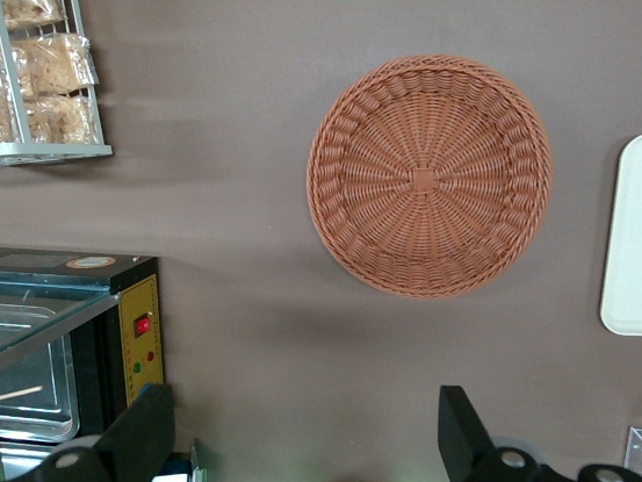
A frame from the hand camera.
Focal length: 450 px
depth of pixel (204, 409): 0.72 m.
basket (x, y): (430, 175)
